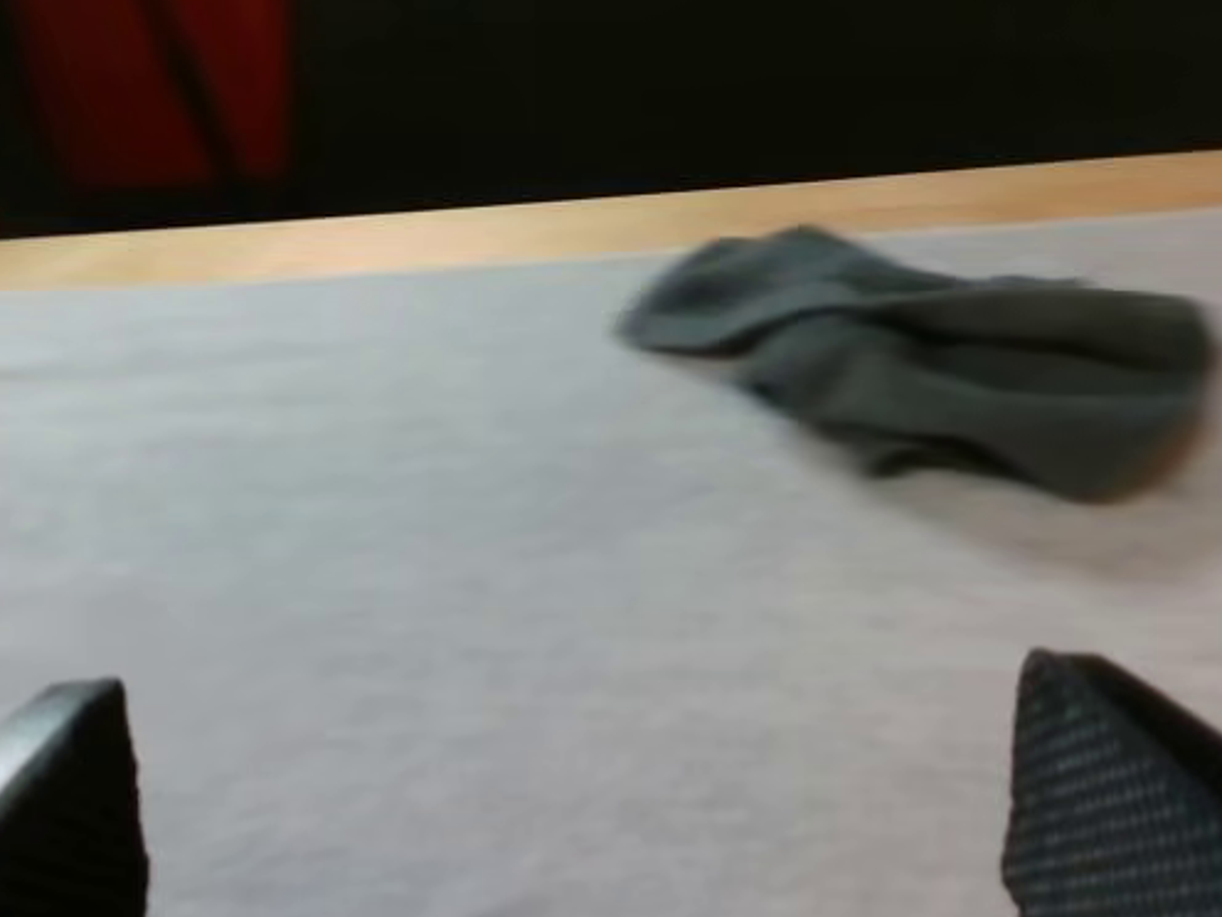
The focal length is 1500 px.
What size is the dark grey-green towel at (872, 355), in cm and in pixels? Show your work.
Physical span ≈ 25.4 cm
Edge pixels: (628, 310), (1197, 417)
Apparent span = √((1197 - 628)² + (417 - 310)²) = 579 px
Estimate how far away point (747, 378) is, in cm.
66.1
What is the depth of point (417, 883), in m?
0.524
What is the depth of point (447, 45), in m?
1.144
